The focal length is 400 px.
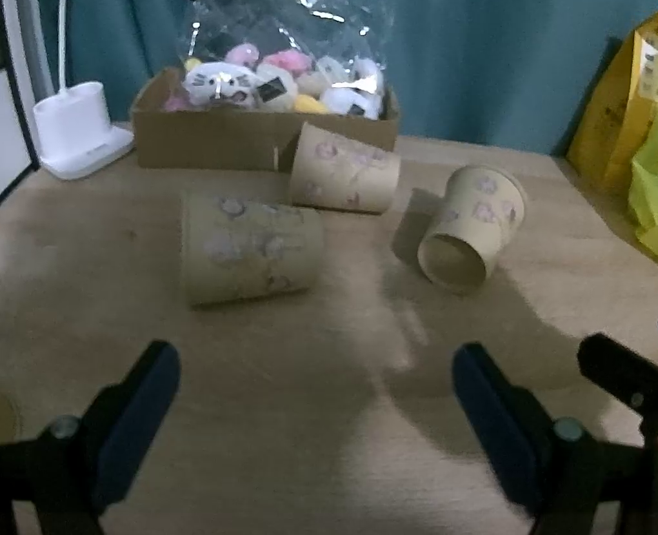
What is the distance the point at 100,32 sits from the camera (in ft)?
1.08

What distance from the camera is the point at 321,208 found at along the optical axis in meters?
0.34

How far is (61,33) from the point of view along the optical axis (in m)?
0.29

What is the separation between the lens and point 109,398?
0.259 feet

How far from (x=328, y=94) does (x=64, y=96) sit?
293mm

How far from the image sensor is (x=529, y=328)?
0.25 meters

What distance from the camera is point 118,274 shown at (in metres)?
0.26

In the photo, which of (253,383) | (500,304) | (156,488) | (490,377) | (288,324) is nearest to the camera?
(490,377)

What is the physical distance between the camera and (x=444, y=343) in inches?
9.56

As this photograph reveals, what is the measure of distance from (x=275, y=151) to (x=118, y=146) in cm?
18.2

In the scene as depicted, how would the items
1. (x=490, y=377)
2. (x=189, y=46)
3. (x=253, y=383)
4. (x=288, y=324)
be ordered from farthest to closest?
(x=189, y=46) > (x=288, y=324) > (x=253, y=383) > (x=490, y=377)

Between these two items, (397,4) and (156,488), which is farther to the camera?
(397,4)

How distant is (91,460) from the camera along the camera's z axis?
0.06 metres

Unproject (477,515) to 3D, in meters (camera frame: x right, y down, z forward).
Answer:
(0.076, 0.126, 0.162)

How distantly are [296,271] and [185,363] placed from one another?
8.6 centimetres

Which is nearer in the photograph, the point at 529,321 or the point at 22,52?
the point at 529,321

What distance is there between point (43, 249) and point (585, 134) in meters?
0.61

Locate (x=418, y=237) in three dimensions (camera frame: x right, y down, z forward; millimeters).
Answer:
(74, -24, 318)

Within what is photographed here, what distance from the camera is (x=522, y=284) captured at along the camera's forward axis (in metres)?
0.28

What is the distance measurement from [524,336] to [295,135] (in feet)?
0.83

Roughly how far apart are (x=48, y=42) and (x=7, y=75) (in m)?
0.12

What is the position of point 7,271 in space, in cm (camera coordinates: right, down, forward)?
(-26.3, 0.7, 24.6)

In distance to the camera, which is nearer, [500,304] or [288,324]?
[288,324]
